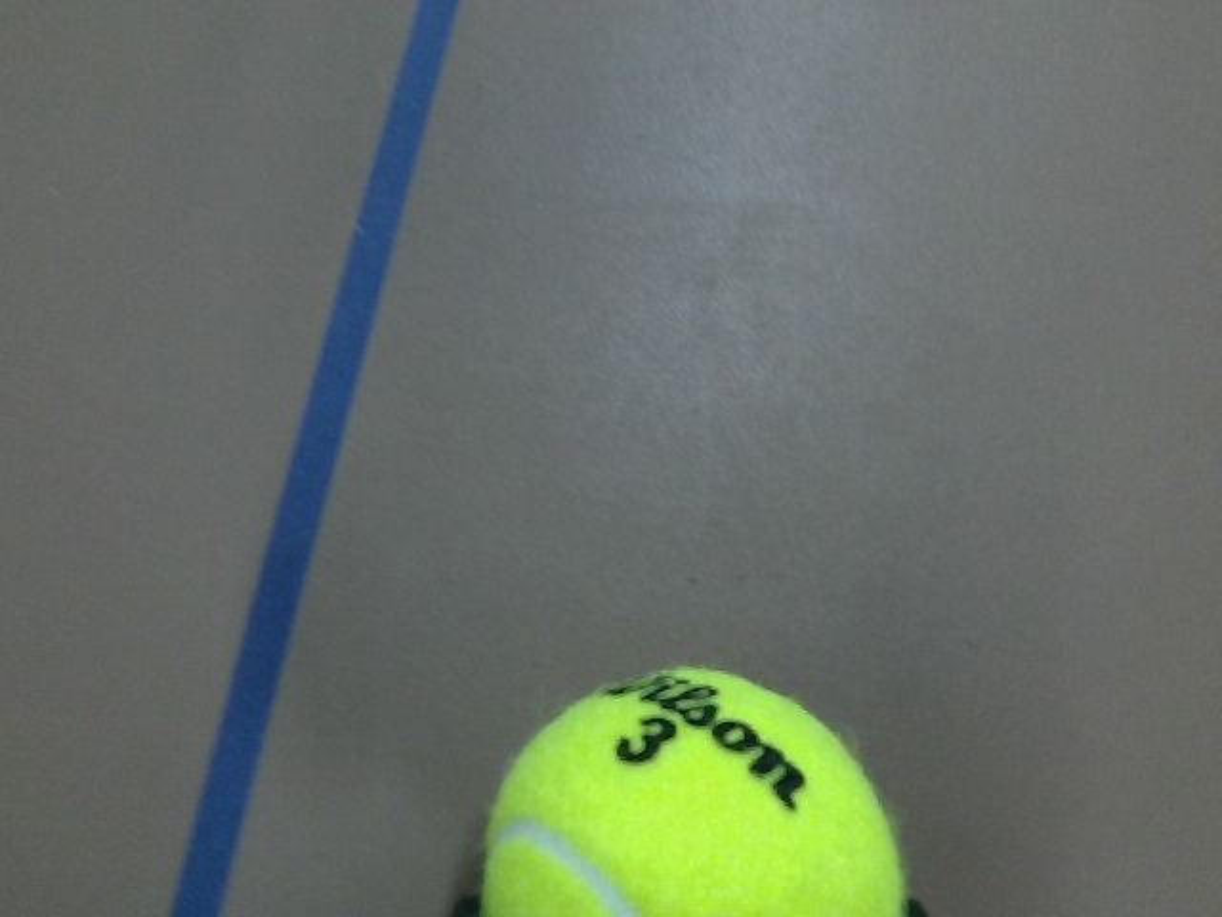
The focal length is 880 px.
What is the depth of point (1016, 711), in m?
0.208
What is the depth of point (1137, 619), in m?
0.215
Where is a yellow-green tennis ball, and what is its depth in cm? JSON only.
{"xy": [684, 793], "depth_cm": 12.2}
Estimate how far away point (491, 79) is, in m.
0.239
